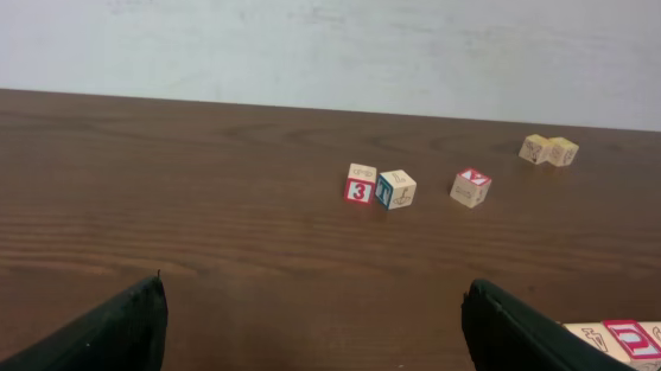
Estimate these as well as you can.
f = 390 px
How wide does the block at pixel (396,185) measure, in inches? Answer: 1.7 in
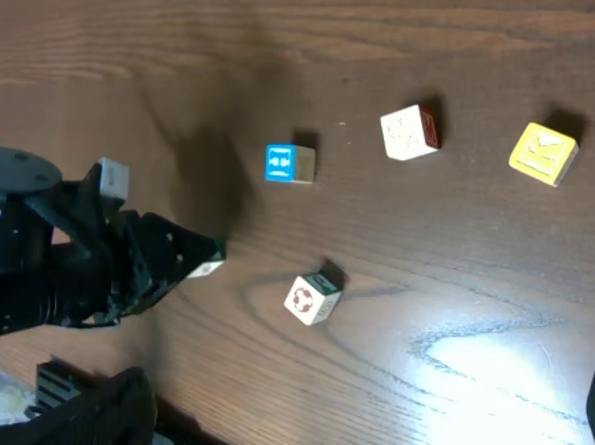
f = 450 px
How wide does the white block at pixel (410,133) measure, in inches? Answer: 1.6 in
